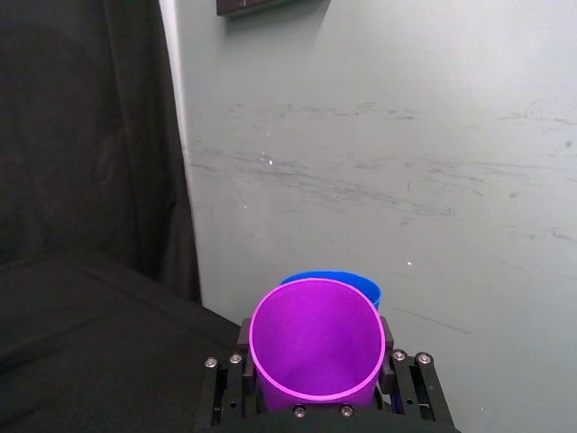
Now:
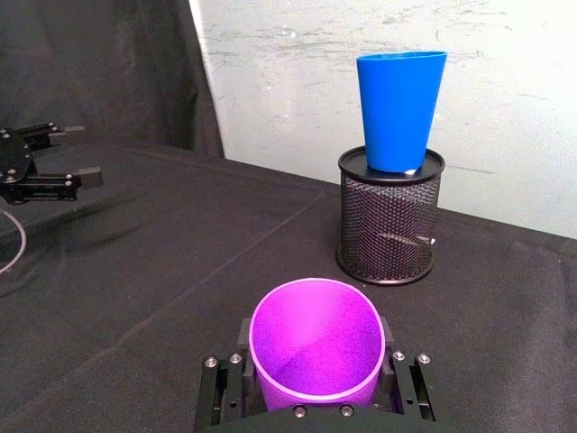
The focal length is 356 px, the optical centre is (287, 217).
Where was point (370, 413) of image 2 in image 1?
on the gripper
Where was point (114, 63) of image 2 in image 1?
[88, 174]
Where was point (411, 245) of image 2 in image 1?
out of view
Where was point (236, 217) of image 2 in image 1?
[162, 403]
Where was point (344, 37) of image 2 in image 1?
[319, 173]
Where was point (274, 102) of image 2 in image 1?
[249, 221]
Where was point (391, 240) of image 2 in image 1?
out of view
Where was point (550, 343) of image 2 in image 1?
out of view
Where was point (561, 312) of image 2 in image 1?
out of view
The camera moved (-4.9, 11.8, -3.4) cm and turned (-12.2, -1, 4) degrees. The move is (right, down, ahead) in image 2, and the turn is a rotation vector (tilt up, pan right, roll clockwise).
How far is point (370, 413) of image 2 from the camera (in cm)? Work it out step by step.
In image 1: it moves with the camera, so can't triangulate
Depth: about 10.8 cm
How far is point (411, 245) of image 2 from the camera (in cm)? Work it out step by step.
In image 1: out of view, so can't triangulate
Depth: about 28.9 cm
